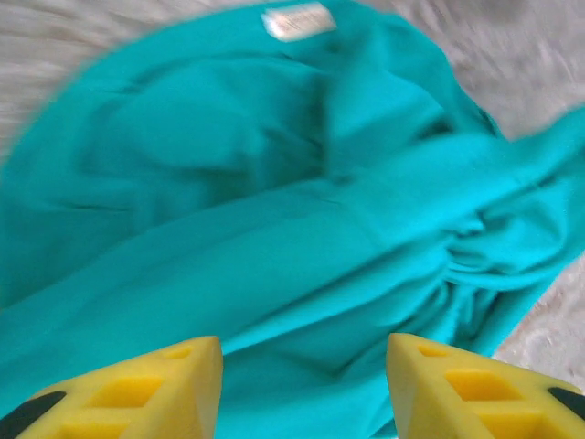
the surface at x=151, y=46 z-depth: 190 millimeters
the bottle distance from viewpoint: no bottle visible
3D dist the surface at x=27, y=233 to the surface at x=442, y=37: 286 millimeters
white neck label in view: yes
